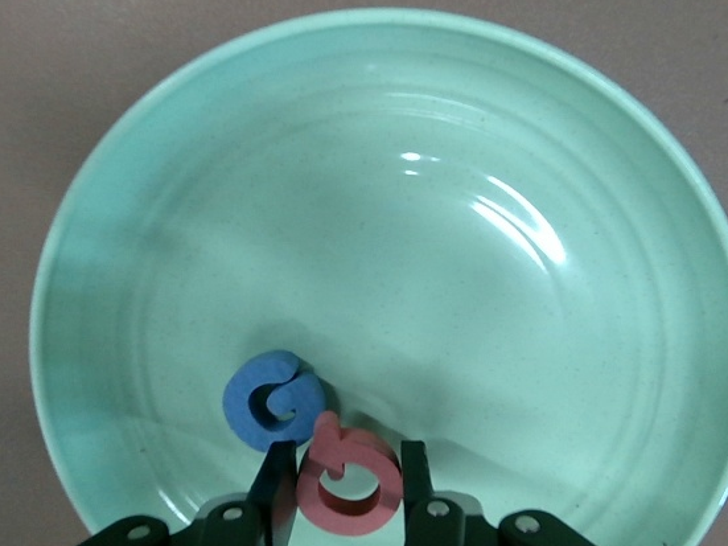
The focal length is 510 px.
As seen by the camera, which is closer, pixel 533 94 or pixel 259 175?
pixel 533 94

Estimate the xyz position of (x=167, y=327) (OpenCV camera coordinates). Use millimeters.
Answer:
(-62, 17, 162)

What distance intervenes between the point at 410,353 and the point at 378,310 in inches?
0.67

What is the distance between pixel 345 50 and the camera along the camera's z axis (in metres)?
0.128

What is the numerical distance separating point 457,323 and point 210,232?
0.260ft

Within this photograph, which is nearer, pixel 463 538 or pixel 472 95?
pixel 463 538

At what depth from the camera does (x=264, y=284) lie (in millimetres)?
157

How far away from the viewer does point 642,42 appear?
13.8 centimetres

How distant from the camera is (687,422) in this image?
14.1 centimetres

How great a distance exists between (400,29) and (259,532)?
11.9 cm

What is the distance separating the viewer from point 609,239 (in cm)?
14.3

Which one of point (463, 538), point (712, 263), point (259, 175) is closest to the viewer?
point (463, 538)

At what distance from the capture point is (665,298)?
141 mm

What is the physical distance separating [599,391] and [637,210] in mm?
56

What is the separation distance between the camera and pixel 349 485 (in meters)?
0.163

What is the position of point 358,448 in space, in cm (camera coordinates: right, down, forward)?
(-0.1, 5.0, 14.4)

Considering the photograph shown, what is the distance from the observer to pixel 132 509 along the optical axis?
16.3cm

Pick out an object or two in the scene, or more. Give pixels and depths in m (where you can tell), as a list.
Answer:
- red curled letter [350,481]
- blue curled letter [271,402]: 0.157 m
